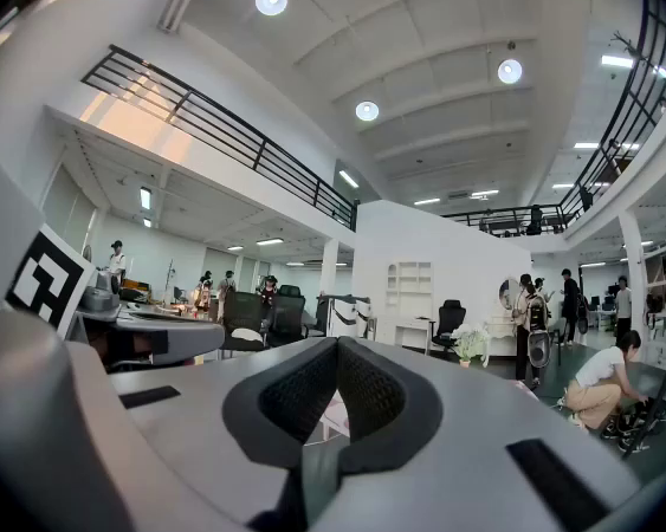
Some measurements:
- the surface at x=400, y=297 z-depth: 12.0 ft.
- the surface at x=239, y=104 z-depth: 8.1 ft.
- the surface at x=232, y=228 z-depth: 14.4 ft.
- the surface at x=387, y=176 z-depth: 21.4 ft.
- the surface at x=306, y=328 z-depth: 8.2 ft.
